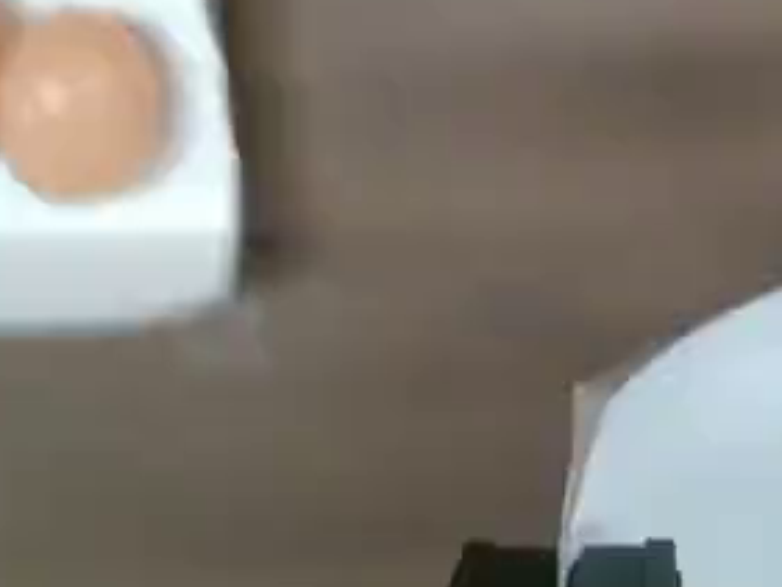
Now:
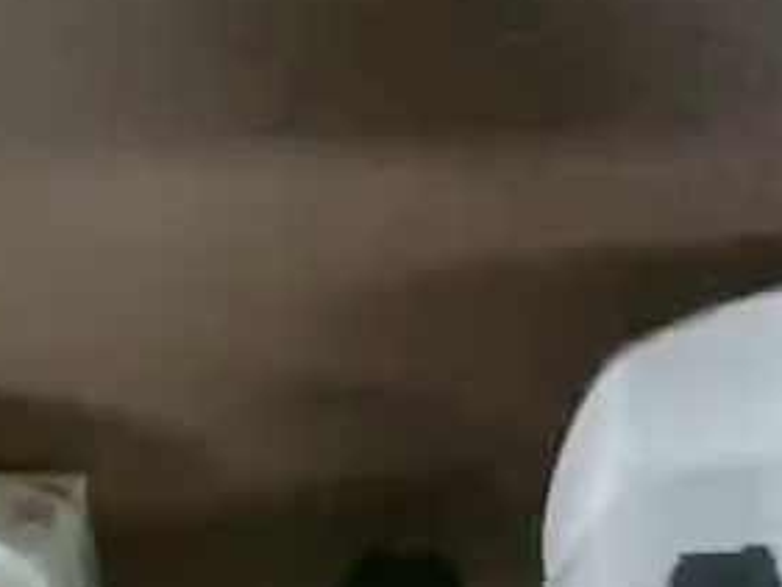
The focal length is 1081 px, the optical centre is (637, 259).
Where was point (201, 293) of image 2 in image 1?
out of view
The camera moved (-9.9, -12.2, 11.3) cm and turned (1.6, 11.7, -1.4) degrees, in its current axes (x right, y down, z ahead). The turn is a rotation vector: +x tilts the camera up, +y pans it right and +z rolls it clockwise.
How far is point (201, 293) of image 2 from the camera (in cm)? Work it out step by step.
Same point in image 1: out of view, so can't triangulate
Estimated depth ≈ 16.8 cm
